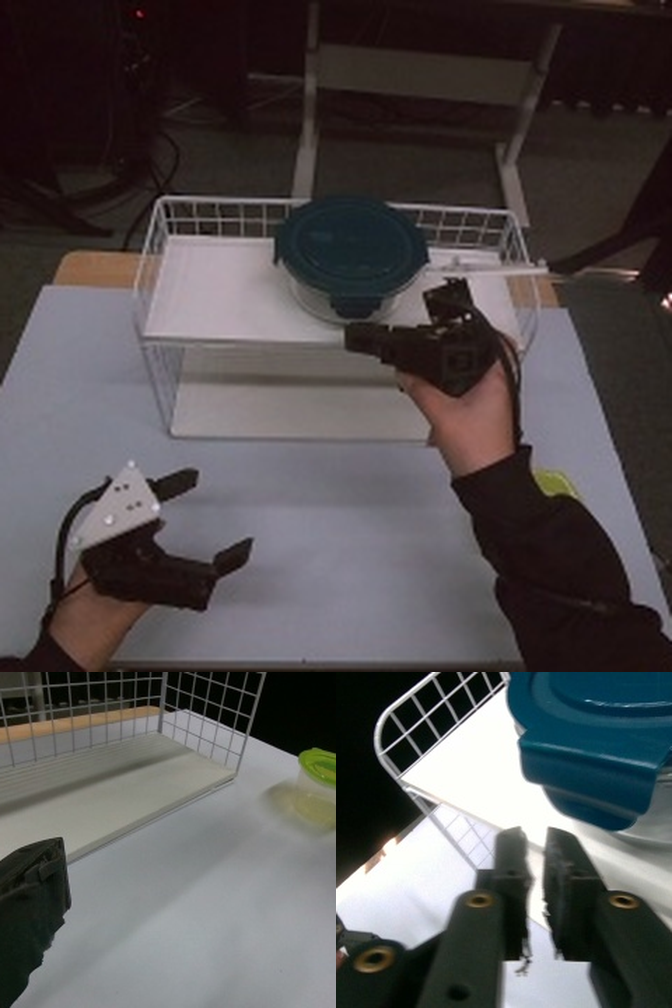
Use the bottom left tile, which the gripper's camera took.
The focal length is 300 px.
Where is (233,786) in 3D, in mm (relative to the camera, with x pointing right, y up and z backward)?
(90, 74, -415)

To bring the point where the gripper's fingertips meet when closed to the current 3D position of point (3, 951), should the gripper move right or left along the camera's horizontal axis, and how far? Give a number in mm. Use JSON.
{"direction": "left", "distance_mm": 51}

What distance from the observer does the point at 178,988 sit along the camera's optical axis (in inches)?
7.64

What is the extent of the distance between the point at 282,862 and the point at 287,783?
0.627 feet

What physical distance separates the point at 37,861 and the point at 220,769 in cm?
37.2

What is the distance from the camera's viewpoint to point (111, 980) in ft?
0.64

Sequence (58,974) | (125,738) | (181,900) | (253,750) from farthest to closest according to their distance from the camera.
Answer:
(253,750)
(125,738)
(181,900)
(58,974)

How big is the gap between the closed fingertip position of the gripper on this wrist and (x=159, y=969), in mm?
122

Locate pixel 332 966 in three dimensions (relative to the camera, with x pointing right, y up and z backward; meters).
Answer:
(0.123, -0.095, -0.218)

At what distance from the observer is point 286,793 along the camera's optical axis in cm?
42.2

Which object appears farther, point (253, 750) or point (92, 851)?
point (253, 750)

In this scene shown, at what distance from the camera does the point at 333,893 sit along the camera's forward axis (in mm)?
277

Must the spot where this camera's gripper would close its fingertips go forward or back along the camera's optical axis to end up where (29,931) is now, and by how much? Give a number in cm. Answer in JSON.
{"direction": "back", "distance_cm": 4.0}

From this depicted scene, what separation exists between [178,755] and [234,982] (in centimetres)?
31.9

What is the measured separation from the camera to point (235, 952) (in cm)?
21.9

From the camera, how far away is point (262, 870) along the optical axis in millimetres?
292

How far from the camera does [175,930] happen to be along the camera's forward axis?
22.8cm

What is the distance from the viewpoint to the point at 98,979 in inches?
7.64

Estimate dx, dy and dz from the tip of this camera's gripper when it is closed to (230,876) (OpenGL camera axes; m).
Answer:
(0.040, -0.027, -0.166)

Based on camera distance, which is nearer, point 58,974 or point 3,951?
point 3,951

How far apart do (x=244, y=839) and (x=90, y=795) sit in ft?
0.56

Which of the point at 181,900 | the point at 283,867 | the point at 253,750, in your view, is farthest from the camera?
the point at 253,750

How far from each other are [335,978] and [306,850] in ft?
0.48

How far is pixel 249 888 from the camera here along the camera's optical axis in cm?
27.0

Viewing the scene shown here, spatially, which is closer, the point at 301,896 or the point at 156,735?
the point at 301,896

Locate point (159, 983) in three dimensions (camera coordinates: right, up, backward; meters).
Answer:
(-0.006, -0.092, -0.196)

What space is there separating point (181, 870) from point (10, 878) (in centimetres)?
21.6
